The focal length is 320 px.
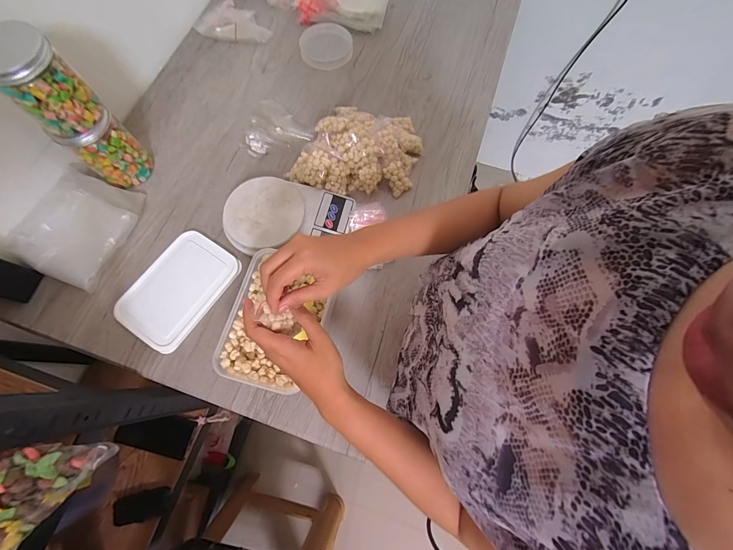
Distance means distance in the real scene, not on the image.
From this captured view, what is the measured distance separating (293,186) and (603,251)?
1.598 ft

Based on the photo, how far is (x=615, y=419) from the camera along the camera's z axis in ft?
0.57

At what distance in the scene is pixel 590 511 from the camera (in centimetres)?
17.6

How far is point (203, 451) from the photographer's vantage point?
101.2cm

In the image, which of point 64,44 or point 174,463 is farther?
point 174,463

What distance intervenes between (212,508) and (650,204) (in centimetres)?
126.4

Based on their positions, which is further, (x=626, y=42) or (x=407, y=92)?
(x=626, y=42)

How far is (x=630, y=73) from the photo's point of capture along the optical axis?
904 millimetres

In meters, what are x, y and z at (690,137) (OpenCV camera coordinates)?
(0.188, -0.080, 0.186)

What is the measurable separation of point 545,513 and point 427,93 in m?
0.71

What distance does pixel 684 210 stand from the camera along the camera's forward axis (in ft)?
0.59

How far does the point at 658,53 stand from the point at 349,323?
1.08 meters

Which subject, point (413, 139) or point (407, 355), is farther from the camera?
point (413, 139)

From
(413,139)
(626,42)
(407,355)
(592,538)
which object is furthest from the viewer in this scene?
(626,42)

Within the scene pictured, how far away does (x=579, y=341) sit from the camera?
0.641 feet

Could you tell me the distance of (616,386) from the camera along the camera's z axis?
0.17 m

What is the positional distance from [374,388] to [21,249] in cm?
60.8

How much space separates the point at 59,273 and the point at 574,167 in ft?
2.37

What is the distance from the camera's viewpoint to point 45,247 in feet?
1.70

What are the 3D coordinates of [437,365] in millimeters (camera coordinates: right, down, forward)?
(65, 83, 292)

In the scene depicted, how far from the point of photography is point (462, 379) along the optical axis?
0.26 metres

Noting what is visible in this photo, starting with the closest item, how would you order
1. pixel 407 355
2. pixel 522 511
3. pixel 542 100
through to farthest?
pixel 522 511 → pixel 407 355 → pixel 542 100

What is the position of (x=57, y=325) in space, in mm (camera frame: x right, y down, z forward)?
(-501, 83, 519)
